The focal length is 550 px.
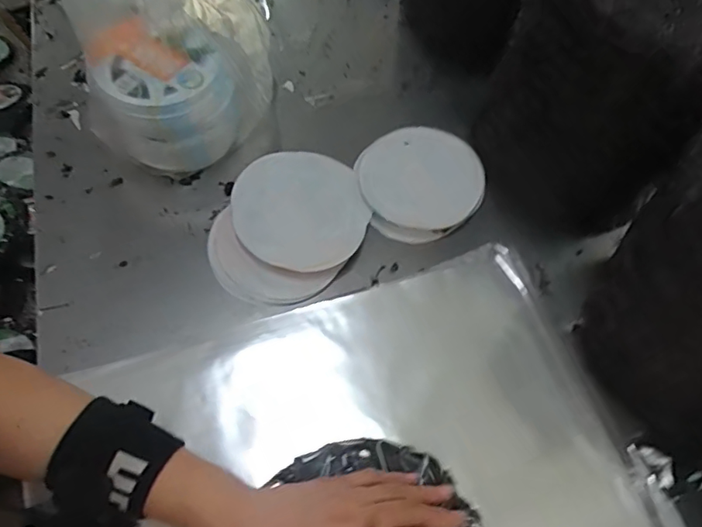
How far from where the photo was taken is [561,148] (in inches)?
20.55

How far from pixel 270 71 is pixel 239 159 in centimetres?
11.7

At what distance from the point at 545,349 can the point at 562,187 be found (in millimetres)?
159

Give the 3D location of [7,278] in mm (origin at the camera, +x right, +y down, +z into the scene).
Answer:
(-831, 37, 1307)

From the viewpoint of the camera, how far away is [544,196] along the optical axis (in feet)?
1.82

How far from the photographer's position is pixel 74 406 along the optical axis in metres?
0.38

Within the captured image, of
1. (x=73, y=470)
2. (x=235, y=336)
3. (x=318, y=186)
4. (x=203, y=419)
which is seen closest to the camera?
(x=73, y=470)

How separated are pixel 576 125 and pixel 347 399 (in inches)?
12.59

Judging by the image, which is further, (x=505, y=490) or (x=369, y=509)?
(x=505, y=490)

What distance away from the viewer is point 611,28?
1.412 ft

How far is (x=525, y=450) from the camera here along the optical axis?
470 millimetres

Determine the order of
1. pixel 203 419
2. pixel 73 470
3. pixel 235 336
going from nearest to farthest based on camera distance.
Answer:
pixel 73 470 < pixel 203 419 < pixel 235 336

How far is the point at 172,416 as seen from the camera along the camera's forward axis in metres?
0.46

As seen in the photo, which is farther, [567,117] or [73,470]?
[567,117]

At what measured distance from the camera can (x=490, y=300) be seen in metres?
0.53

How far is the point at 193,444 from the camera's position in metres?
0.44

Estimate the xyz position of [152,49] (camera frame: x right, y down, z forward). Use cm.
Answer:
(-21.7, -23.4, 59.5)

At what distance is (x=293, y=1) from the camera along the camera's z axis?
29.57 inches

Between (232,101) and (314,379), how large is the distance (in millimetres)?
316

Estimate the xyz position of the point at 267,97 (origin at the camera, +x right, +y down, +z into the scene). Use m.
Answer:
(-0.099, -0.197, 0.650)

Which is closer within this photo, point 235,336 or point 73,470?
point 73,470

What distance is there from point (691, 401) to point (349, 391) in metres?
0.28

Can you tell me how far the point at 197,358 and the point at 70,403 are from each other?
0.411ft
